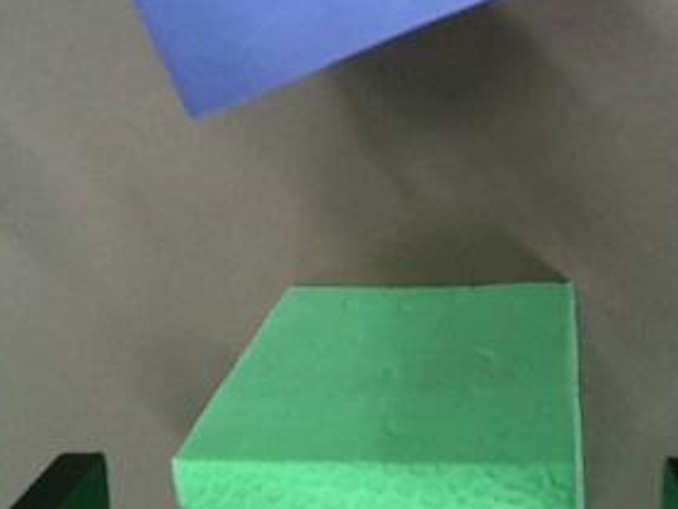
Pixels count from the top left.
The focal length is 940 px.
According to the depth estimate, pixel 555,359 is 0.160m from the camera.
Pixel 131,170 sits 0.198m from the camera.
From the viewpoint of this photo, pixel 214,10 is 0.117m away.
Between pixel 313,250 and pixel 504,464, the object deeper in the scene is pixel 313,250.
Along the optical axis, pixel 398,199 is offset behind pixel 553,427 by 0.046m.
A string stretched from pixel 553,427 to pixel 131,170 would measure 0.103m.
